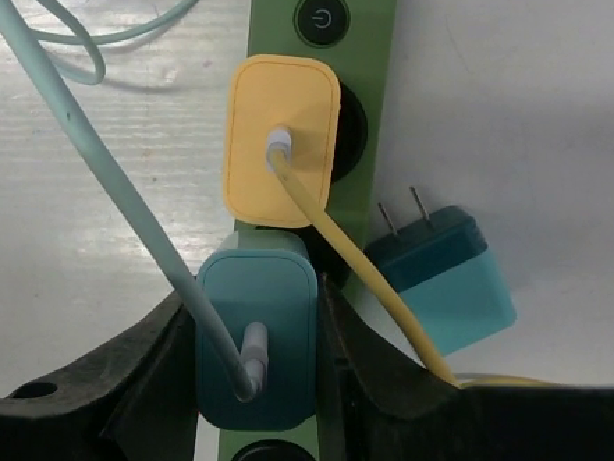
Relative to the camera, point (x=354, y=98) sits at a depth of 6.9 inches.
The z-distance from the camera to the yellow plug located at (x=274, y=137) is 5.2 inches.
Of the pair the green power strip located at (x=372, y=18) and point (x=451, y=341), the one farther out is point (x=451, y=341).
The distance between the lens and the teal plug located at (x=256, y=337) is 4.9 inches.
